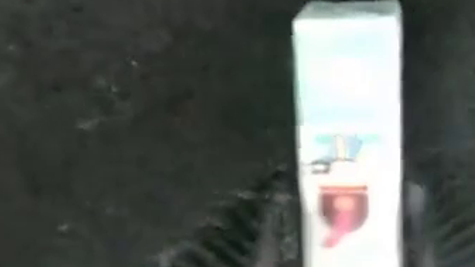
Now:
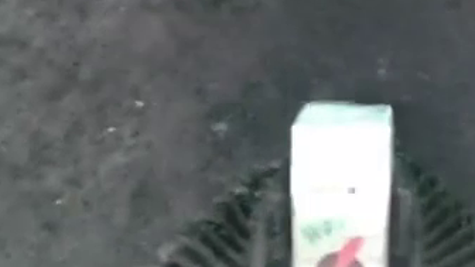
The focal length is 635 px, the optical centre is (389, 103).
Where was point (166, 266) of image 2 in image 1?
on the gripper
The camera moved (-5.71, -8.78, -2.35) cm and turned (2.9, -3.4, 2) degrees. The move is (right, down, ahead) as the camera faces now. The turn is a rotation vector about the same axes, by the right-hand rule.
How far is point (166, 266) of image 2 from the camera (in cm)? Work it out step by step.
Match in image 1: it moves with the camera, so can't triangulate
Depth ≈ 10.1 cm
